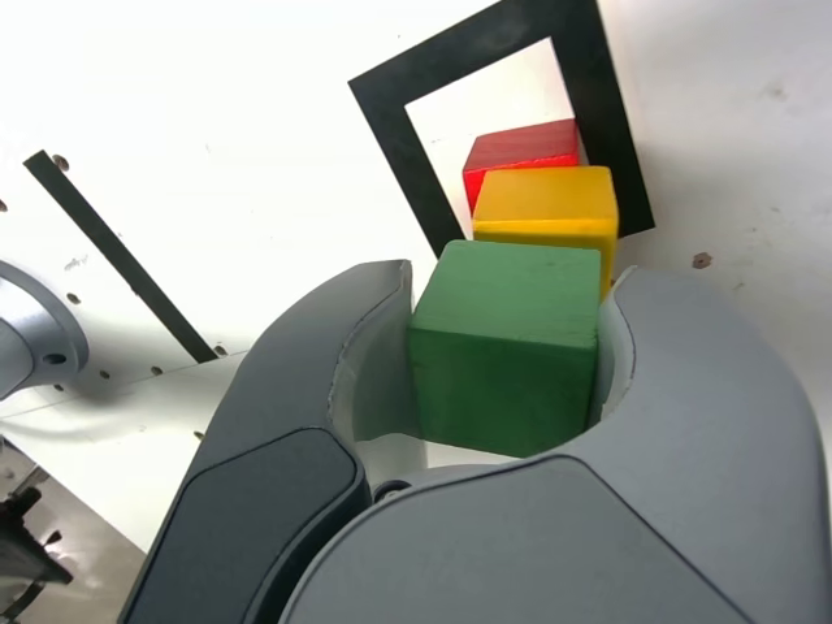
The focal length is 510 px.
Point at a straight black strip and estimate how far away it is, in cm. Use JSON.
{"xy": [42, 168], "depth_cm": 27.2}
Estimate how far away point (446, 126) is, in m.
0.21
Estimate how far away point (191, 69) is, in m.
0.22
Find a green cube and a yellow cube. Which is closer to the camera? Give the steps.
Green cube: pixel (503, 330), depth ≈ 10.2 cm
Yellow cube: pixel (559, 207), depth ≈ 14.6 cm
Depths: 10.2 < 14.6
Answer: green cube
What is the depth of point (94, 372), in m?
0.37
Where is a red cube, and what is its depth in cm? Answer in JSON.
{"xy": [544, 143], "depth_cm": 18.4}
